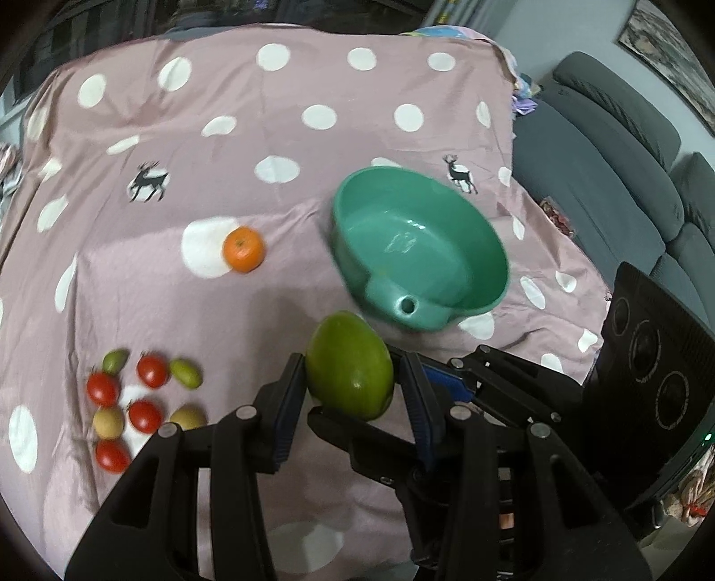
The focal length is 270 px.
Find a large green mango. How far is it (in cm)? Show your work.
Pixel: (349, 364)
Edge pixels: (308, 344), (394, 387)
Size in the image = √((394 − 308)² + (387 − 344)²) = 96 px
Actual size ≈ 4.0 cm
Depth = focal length × actual size / size in the image = 270 × 4.0 / 96 = 11.2 cm
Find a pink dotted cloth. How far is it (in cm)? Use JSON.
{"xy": [133, 277], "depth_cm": 20.9}
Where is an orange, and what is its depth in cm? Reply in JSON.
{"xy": [243, 249], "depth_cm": 24.3}
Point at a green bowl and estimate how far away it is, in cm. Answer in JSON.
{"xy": [492, 255], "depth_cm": 30.9}
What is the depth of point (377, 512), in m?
0.148
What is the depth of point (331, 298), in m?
0.247
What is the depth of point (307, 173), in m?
0.386
